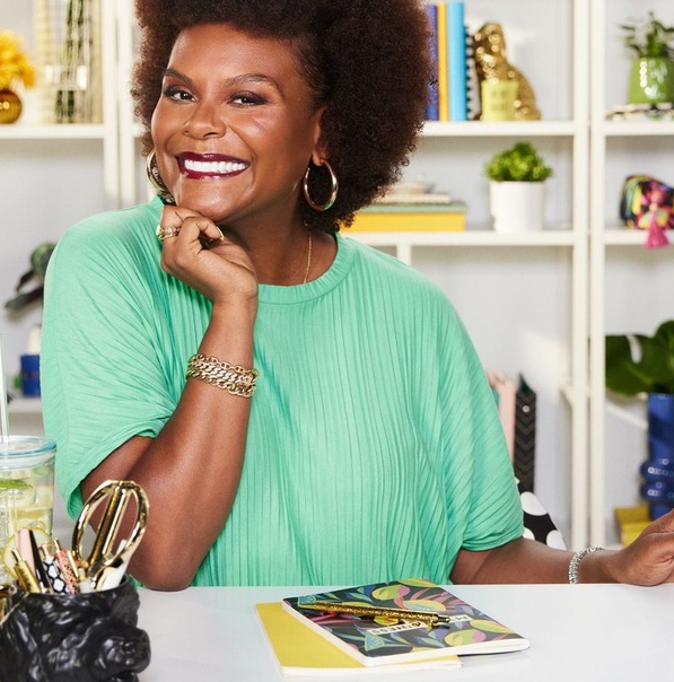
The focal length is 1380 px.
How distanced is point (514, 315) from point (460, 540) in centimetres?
173

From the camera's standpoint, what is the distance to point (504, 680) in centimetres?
103

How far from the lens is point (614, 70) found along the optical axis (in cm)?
320

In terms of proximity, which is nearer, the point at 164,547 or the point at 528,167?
the point at 164,547

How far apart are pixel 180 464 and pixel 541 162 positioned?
186cm

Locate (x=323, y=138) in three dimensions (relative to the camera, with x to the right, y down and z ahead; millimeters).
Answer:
(-17, -247, 1687)

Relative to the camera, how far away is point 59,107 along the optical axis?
299 centimetres

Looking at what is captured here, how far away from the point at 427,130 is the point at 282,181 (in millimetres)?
1444

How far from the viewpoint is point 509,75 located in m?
3.01

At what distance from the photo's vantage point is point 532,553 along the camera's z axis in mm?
1595

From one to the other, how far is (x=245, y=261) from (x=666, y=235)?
5.54 feet

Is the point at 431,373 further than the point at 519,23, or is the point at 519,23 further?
the point at 519,23

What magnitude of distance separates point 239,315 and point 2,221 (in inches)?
77.6

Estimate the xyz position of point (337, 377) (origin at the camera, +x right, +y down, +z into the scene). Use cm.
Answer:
(0, 4, 158)

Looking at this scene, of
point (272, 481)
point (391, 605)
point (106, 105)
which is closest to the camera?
point (391, 605)

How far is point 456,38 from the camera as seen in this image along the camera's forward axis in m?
2.97

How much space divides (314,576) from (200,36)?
602 mm

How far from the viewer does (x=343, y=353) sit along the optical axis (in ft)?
5.24

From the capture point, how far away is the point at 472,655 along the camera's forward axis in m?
1.08

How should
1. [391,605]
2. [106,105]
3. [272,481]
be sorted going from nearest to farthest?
[391,605] → [272,481] → [106,105]

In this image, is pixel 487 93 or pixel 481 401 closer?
pixel 481 401

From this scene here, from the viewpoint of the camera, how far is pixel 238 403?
4.51 ft

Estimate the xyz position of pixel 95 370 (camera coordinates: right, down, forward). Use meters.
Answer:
(-0.24, 0.03, 1.40)
